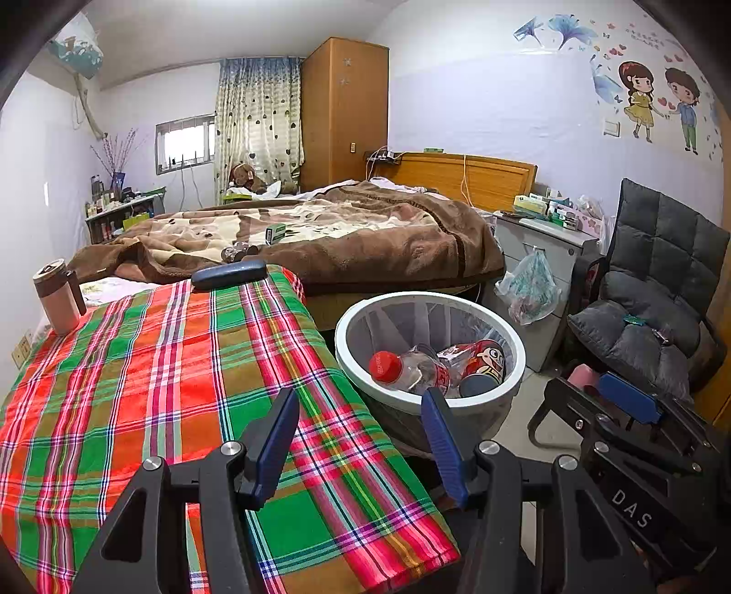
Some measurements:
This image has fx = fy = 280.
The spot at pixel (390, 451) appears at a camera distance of 8in.
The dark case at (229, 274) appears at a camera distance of 18in.
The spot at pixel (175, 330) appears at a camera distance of 13in.
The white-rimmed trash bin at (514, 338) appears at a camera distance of 13in.
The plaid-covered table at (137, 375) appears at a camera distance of 10in.
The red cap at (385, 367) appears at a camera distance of 10in.
